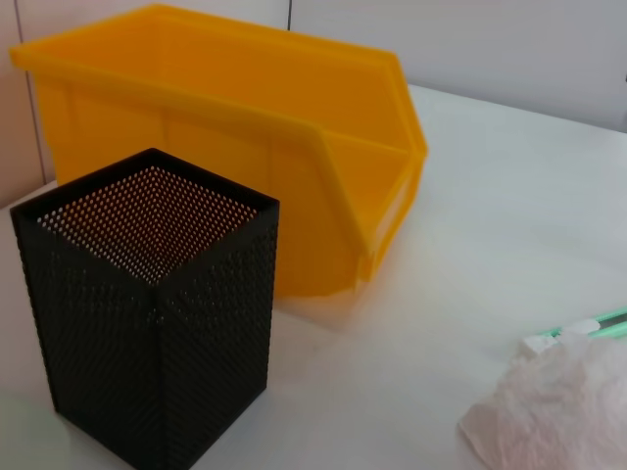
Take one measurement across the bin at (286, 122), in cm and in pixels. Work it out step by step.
Actual span ≈ 23.8 cm
Edge pixels: (41, 113), (416, 191)
Apparent span = sqrt((416 - 41)^2 + (191 - 113)^2) = 383 px
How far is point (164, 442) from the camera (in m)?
0.23
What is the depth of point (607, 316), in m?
0.36
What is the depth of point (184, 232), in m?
0.27
